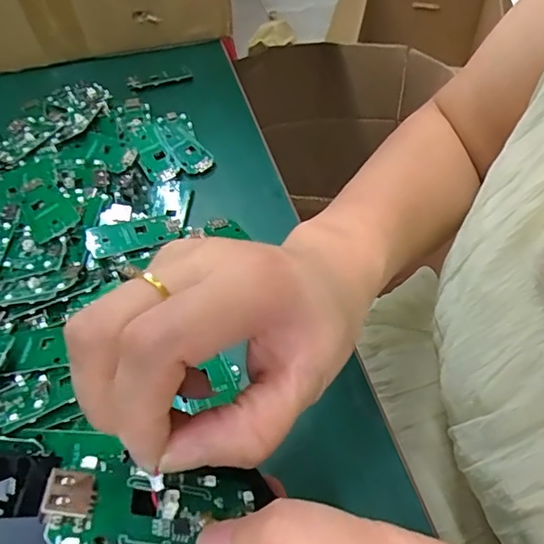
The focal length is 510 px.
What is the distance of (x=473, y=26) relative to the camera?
1.74m

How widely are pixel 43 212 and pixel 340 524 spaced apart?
0.33 meters

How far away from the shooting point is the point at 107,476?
0.506 feet

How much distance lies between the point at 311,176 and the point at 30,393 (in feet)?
2.76

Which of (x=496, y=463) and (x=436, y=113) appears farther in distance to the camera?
(x=436, y=113)

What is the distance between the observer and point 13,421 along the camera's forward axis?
11.62 inches

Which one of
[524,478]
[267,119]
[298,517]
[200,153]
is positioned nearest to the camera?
[298,517]

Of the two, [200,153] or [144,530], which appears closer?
[144,530]

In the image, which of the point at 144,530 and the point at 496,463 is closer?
the point at 144,530

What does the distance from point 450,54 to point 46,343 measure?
5.976 ft

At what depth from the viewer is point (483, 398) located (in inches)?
7.48

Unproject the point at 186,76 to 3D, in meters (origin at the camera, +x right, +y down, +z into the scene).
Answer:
(-0.085, -0.199, 0.523)

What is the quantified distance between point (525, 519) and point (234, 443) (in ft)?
0.37

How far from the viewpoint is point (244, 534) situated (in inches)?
5.38

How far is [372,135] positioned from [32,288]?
83.9 cm

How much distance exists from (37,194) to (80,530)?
30.9cm

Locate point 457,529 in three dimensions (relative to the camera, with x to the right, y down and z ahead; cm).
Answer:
(10.3, 14.2, 27.4)

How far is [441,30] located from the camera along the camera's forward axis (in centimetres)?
171.2

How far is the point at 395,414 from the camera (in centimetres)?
34.3

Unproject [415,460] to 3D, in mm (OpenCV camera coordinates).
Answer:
(89, 116, 307)

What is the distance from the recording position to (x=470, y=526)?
270 millimetres

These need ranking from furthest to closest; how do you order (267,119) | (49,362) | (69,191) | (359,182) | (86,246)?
(267,119)
(69,191)
(86,246)
(49,362)
(359,182)

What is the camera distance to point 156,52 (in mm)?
568
